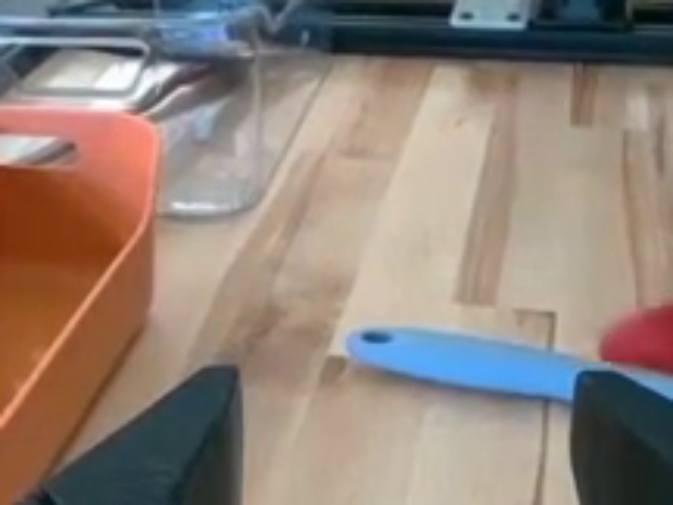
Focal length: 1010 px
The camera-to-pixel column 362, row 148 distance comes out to fifty-six centimetres.
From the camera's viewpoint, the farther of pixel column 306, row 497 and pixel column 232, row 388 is pixel column 306, row 497.
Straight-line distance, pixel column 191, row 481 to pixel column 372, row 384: thirty-one centimetres.
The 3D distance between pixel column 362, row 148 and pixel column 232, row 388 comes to forty-six centimetres.
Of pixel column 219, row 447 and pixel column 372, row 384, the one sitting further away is pixel column 372, row 384.
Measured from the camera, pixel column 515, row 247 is forty-seven centimetres away.
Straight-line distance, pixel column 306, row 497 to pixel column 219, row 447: twenty-six centimetres.
